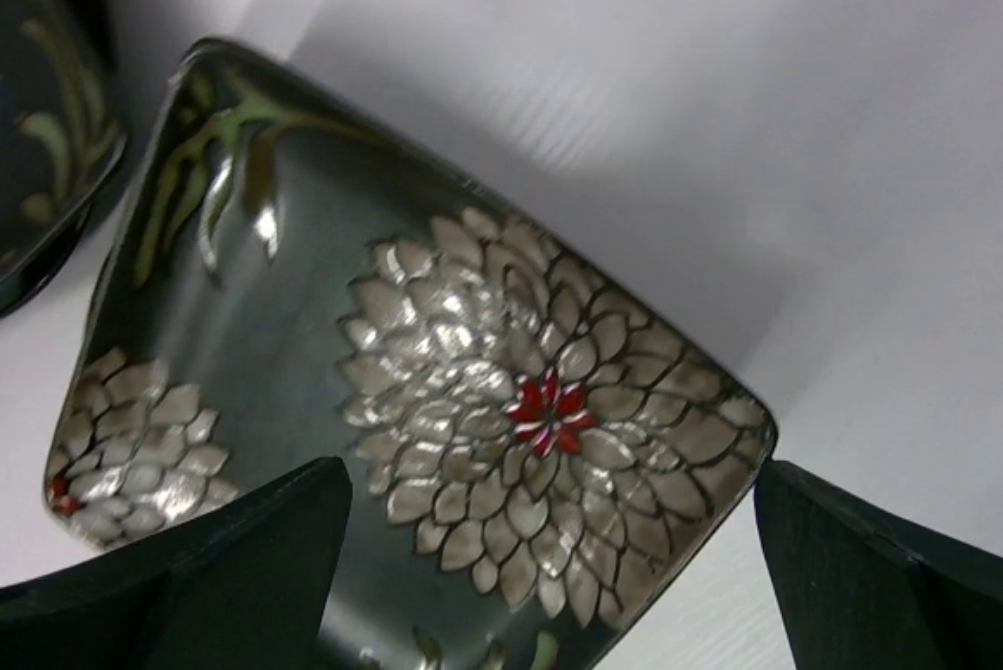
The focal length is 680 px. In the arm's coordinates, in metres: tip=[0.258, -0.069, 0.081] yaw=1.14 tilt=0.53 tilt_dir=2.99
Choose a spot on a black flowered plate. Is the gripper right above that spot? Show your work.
Black flowered plate: at (317, 293)
Spot straight below the gripper: (578, 391)
Offset right in the image: about -0.080 m
Offset up in the image: about 0.026 m
Image right, in the arm's axes = (cos(yaw), sin(yaw)) = (cos(1.14), sin(1.14)) = (0.418, 0.909)
Image up, in the arm's axes = (-sin(yaw), cos(yaw)) = (-0.909, 0.418)
Move = offset right * image right + offset up * image up = -0.080 * (0.418, 0.909) + 0.026 * (-0.909, 0.418) = (-0.057, -0.062) m
Goal = tip + move = (0.258, -0.069) + (-0.057, -0.062) = (0.201, -0.131) m
Length of the move = sqrt((-0.057)^2 + (-0.062)^2) = 0.084 m
Lined up (within 0.02 m)? 0.084 >= 0.02, so no
